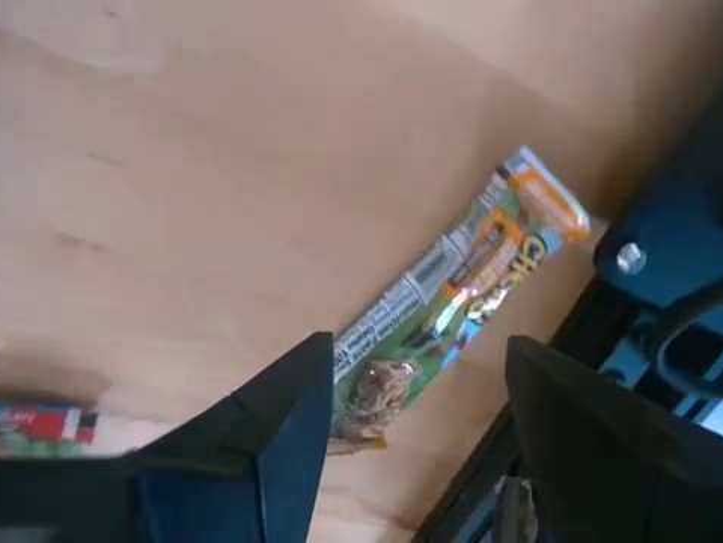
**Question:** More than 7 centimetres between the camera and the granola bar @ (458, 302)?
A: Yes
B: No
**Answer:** A: Yes

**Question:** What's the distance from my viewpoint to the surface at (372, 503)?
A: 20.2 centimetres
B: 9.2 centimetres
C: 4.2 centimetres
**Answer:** A: 20.2 centimetres

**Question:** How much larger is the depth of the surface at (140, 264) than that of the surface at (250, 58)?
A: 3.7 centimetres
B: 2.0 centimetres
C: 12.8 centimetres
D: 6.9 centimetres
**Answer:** B: 2.0 centimetres

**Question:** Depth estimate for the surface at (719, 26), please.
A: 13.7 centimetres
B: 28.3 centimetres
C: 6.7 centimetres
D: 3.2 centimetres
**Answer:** A: 13.7 centimetres

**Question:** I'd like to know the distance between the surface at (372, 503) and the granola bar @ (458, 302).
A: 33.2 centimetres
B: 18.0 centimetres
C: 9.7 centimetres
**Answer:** C: 9.7 centimetres

